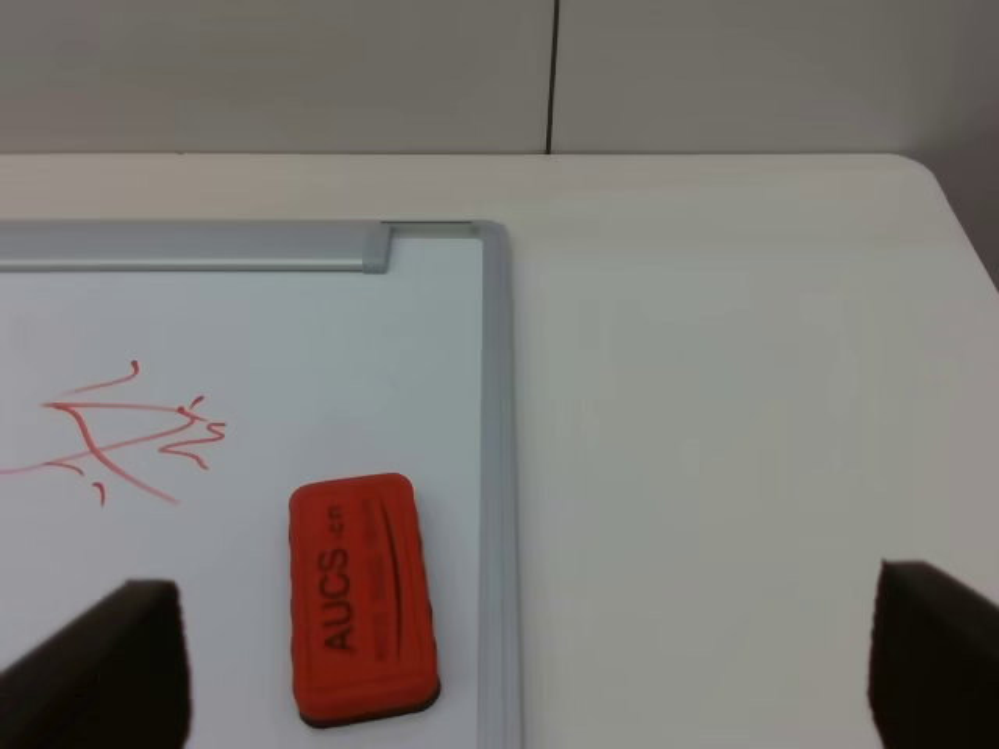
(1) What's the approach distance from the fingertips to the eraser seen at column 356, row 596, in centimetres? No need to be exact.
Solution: 22
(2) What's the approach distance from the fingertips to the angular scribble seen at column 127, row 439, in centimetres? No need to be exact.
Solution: 32
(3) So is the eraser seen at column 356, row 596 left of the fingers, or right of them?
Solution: left
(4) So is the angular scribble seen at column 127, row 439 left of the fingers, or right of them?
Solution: left
